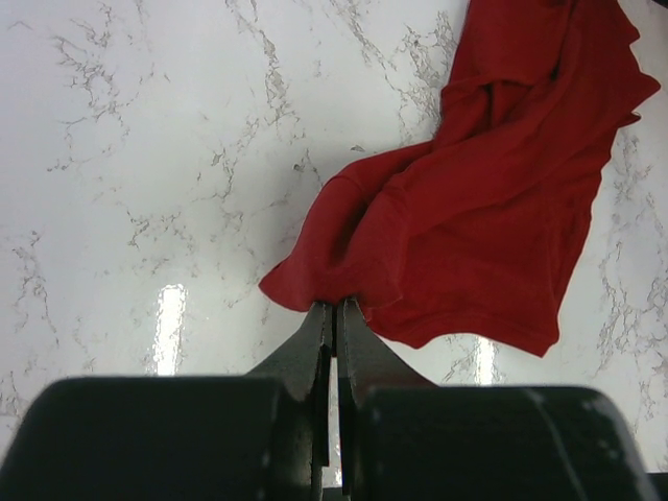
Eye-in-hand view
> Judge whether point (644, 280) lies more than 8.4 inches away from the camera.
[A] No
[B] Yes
B
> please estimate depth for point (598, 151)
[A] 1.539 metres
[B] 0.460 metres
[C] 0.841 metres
B
